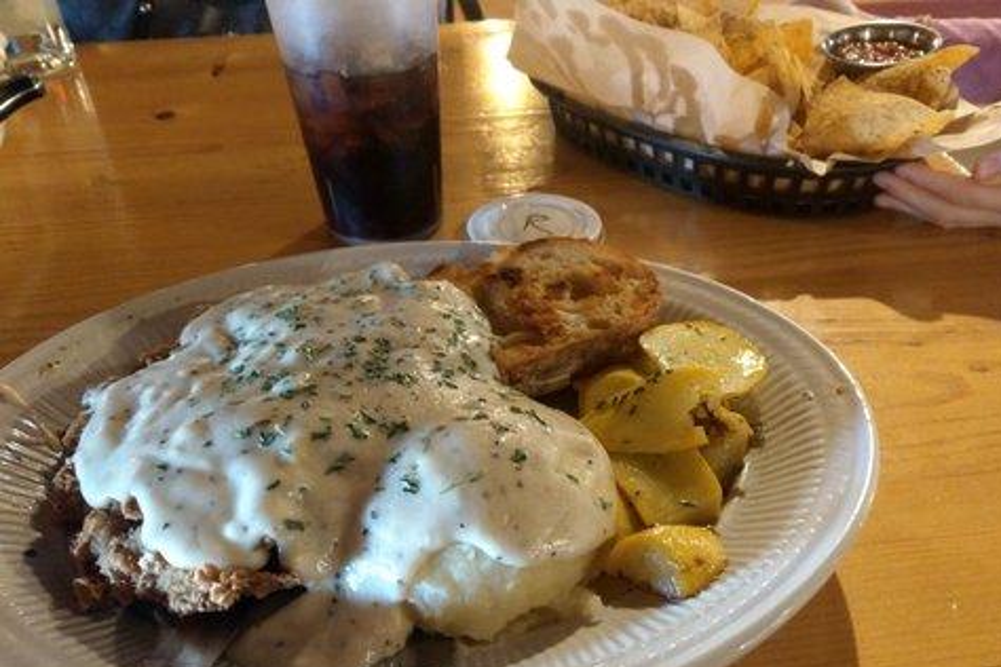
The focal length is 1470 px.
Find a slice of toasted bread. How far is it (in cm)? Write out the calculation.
Pixel: (560, 309)
Endpoints: (436, 275), (659, 302)
Span in the image = √((659 − 436)² + (302 − 275)²) = 225 px
Actual span ≈ 9.9 cm
Distance from the camera = focal length × actual span ÷ span in the image = 1470 × 9.9 ÷ 225 = 64.7 cm
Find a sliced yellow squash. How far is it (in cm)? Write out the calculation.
Pixel: (706, 353)
Endpoints: (643, 334), (765, 370)
Span in the image = √((765 − 643)² + (370 − 334)²) = 127 px
Actual span ≈ 5.4 cm
Distance from the camera = focal length × actual span ÷ span in the image = 1470 × 5.4 ÷ 127 = 62.5 cm
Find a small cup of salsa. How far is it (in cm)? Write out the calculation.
Pixel: (879, 45)
Endpoints: (824, 51), (940, 36)
Span in the image = √((940 − 824)² + (51 − 36)²) = 117 px
Actual span ≈ 7.4 cm
Distance from the camera = focal length × actual span ÷ span in the image = 1470 × 7.4 ÷ 117 = 93.0 cm
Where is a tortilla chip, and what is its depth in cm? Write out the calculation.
Pixel: (866, 121)
Endpoints: (805, 123), (953, 117)
Span in the image = √((953 − 805)² + (123 − 117)²) = 148 px
Actual span ≈ 7.9 cm
Distance from the camera = focal length × actual span ÷ span in the image = 1470 × 7.9 ÷ 148 = 78.5 cm
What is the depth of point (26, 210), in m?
0.819
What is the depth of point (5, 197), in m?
0.834
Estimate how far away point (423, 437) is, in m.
0.536
